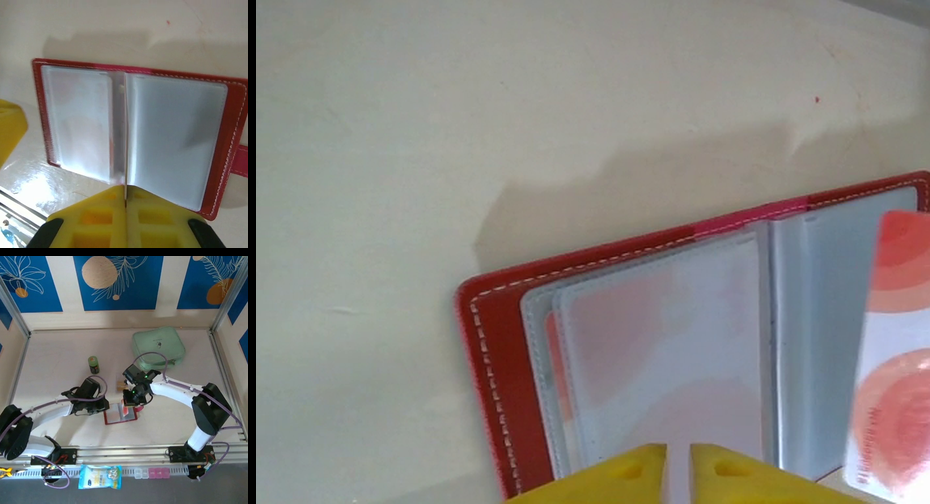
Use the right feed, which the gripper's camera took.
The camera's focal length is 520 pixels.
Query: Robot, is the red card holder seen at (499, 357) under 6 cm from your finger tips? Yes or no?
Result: Yes.
